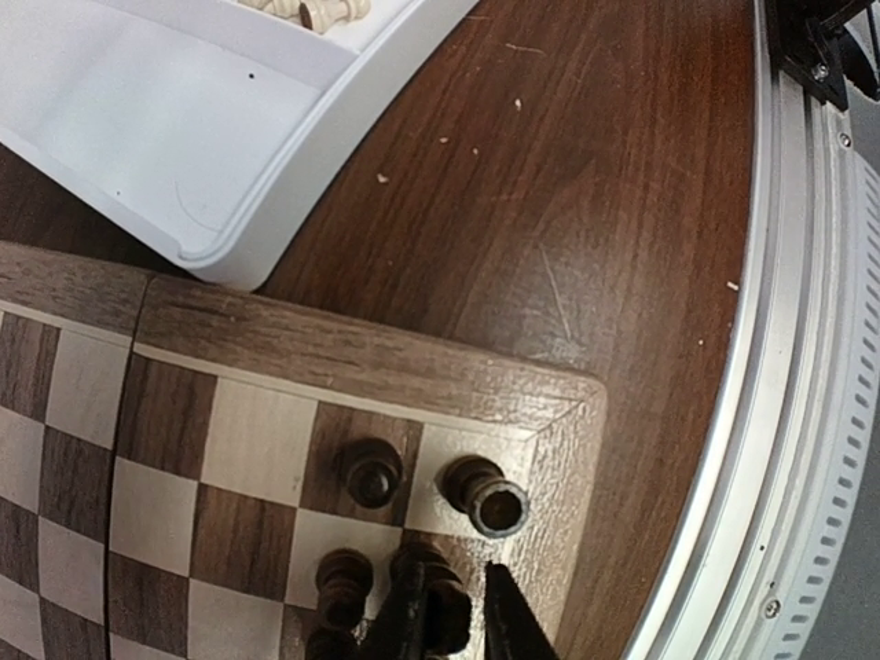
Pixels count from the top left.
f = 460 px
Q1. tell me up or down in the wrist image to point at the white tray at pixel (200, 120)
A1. Up.

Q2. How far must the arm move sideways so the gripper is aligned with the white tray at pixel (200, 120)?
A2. Left by 3.8 in.

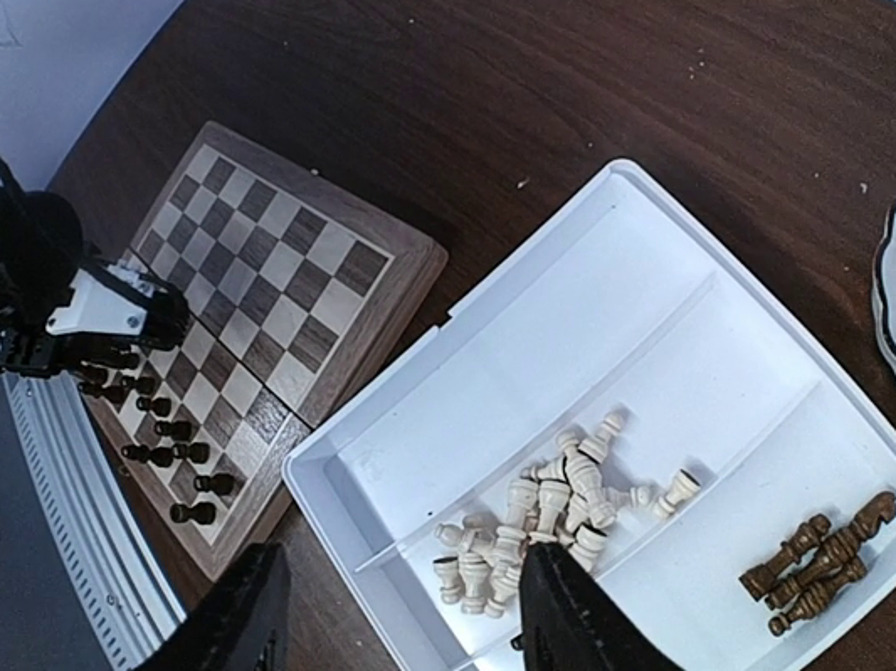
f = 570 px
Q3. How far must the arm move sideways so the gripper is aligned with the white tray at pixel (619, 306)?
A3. Right by 4.9 in.

